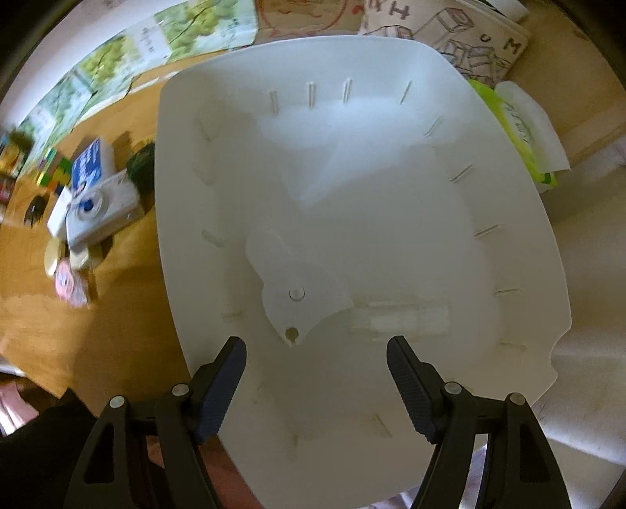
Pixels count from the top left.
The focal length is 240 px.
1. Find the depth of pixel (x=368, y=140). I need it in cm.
20.1 cm.
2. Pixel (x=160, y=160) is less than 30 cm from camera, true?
Yes.
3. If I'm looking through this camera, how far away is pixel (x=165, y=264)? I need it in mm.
100 mm.
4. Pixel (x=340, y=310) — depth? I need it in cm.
18.1 cm.
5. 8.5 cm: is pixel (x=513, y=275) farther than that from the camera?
Yes.
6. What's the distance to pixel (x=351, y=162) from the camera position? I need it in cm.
19.7 cm.
